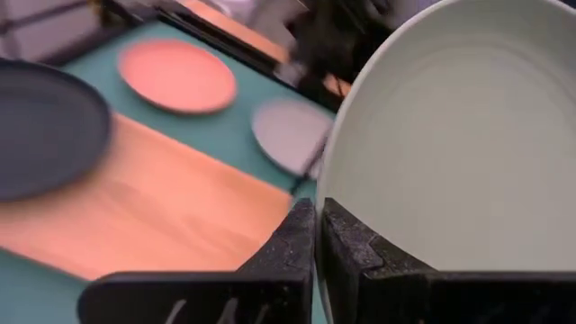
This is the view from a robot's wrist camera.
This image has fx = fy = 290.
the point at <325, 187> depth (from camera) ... 4.2 in
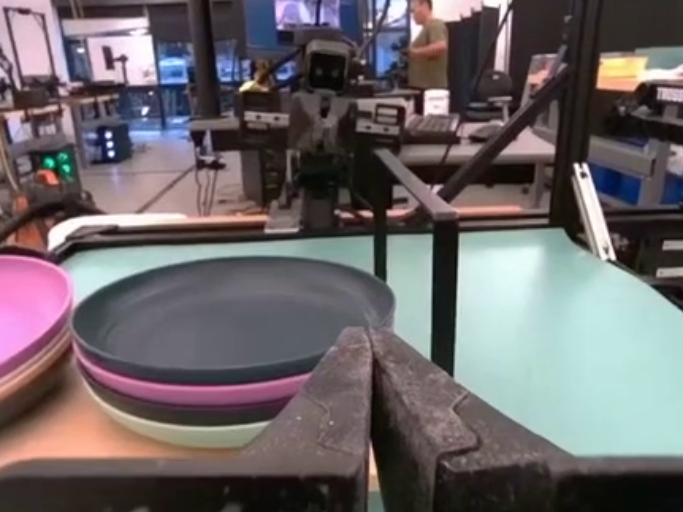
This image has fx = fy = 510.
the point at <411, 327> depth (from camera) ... 18.7 in
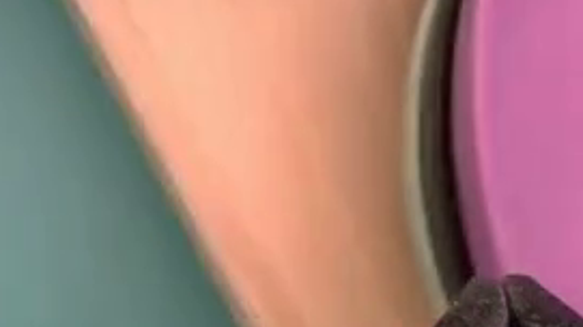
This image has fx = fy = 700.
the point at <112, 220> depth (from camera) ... 7.5 in
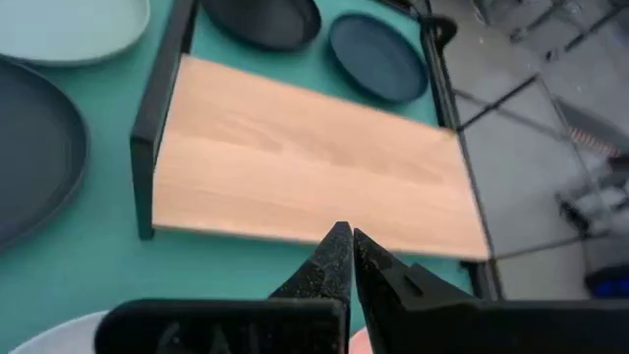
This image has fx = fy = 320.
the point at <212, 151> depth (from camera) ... 12.5 in
